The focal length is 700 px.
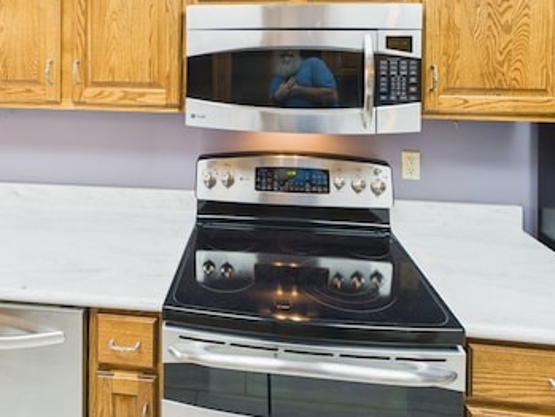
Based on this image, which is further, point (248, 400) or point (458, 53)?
point (458, 53)

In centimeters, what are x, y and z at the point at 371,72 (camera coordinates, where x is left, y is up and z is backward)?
(-27, 39, -212)

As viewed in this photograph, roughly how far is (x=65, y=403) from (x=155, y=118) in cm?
118

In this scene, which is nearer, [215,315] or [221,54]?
[215,315]

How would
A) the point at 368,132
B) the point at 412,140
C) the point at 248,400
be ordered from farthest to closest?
the point at 412,140 → the point at 368,132 → the point at 248,400

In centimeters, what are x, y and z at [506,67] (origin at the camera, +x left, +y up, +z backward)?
(-67, 41, -218)

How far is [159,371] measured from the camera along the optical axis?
1.73m

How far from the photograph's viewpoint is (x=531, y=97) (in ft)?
7.13

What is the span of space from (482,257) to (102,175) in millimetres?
1369

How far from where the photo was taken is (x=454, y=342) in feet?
5.18

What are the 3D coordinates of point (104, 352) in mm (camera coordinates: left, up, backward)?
(440, -365, -1735)

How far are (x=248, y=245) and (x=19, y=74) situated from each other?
952 millimetres

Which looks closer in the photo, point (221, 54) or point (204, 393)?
point (204, 393)

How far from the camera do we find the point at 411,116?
7.06ft

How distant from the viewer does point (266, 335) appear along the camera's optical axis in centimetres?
159

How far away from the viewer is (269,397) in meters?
1.61

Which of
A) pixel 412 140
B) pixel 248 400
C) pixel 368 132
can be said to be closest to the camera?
pixel 248 400

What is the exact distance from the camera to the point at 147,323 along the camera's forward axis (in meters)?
1.72

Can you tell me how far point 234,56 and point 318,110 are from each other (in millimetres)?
303

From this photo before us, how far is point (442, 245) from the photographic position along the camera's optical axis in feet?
7.60

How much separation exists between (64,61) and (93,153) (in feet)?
1.36

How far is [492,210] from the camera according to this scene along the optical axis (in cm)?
247

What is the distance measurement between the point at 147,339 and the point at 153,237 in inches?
24.4
